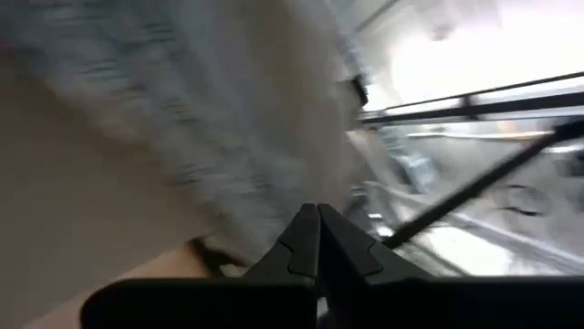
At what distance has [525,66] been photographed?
2269 millimetres

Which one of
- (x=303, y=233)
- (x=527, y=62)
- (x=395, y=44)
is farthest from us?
(x=395, y=44)

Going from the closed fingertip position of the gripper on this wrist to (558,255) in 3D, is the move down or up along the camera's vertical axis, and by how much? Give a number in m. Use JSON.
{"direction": "down", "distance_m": 0.728}

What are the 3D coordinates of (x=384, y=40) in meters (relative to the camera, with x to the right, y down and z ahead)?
(1.138, -1.587, 3.690)

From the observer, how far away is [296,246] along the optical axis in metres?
0.07

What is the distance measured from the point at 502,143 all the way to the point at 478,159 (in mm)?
357

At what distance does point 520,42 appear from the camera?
2.23 m

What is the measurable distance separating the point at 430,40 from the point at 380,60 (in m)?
0.95

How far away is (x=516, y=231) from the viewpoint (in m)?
2.80

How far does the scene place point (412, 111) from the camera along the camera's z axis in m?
2.63

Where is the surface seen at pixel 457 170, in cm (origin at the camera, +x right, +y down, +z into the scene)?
(188.7, 3.7, 338.7)

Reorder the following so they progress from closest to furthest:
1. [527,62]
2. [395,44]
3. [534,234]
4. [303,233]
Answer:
[303,233]
[527,62]
[534,234]
[395,44]

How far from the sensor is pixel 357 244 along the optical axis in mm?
74

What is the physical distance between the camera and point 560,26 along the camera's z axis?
195.1 cm

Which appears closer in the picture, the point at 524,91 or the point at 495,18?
the point at 524,91

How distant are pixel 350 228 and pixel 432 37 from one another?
3.48m

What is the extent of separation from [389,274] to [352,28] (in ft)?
14.79

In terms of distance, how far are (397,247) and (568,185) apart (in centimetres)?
233.7

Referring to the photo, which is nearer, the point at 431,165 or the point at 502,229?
the point at 502,229

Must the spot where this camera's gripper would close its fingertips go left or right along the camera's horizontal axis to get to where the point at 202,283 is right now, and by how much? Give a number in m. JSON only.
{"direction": "left", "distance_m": 0.021}

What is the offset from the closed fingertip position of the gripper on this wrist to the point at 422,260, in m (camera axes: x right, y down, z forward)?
(1.851, 1.317, 4.129)

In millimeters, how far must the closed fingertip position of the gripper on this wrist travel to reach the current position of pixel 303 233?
31

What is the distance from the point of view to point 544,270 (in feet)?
8.58

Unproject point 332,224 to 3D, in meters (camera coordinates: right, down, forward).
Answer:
(0.011, 0.017, 0.087)

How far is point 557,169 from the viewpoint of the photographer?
7.344 ft

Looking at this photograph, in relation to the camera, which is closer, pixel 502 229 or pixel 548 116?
pixel 548 116

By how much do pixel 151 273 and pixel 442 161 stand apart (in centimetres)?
371.7
